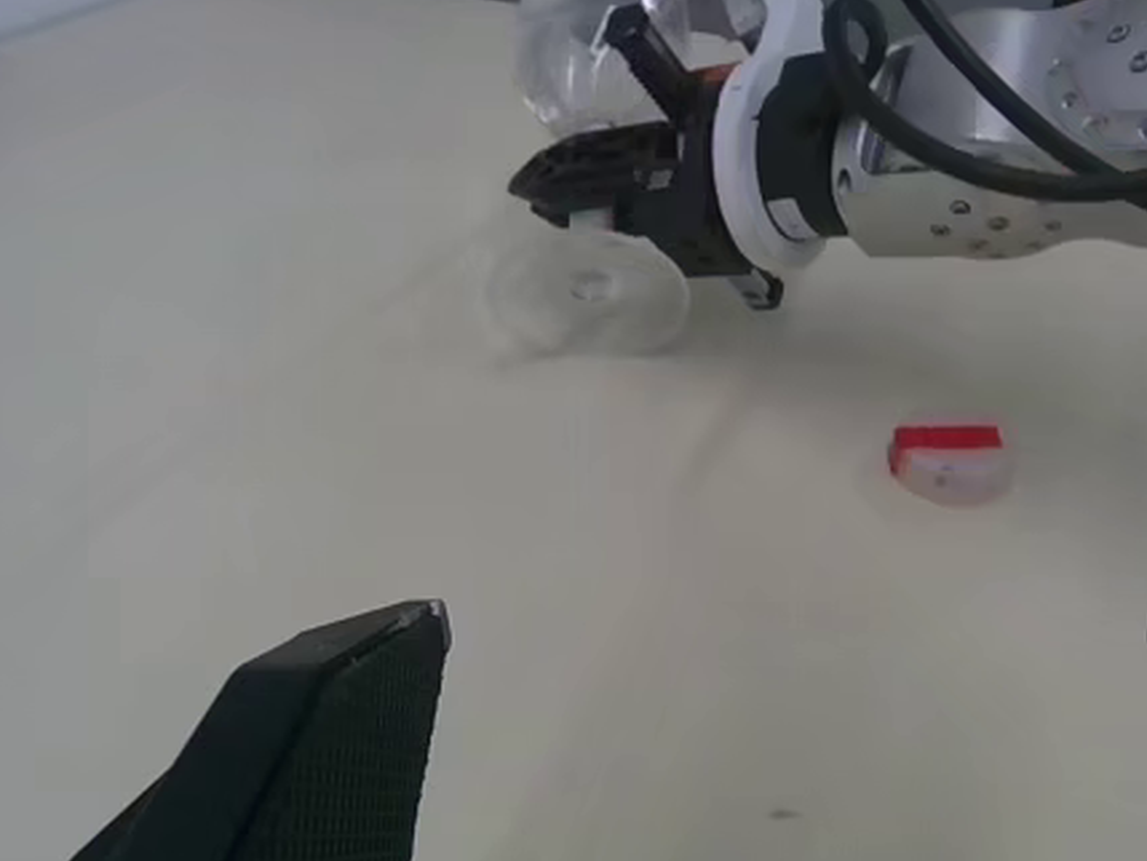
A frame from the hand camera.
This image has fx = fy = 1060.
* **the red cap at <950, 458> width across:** 4cm
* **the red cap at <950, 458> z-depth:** 34cm
